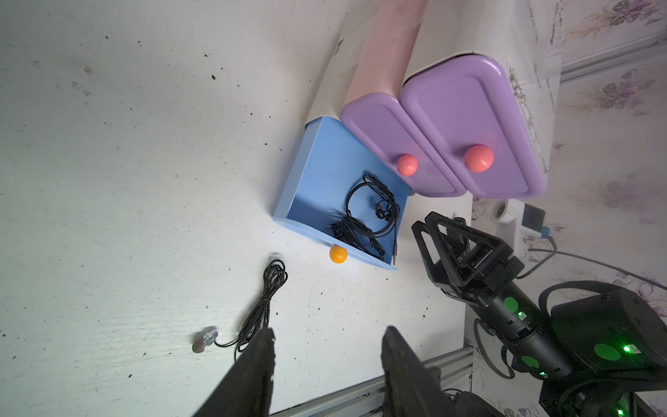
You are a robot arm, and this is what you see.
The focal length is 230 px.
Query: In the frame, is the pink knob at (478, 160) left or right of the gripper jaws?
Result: right
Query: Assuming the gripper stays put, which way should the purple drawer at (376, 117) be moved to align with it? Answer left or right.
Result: left
